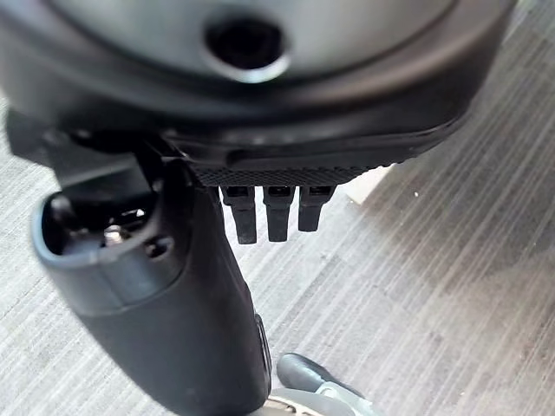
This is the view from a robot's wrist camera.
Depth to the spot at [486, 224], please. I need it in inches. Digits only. 23.7
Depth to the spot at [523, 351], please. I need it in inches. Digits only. 21.1
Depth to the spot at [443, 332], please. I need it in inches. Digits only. 21.9
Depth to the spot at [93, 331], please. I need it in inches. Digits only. 2.4
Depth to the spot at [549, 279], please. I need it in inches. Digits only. 22.1
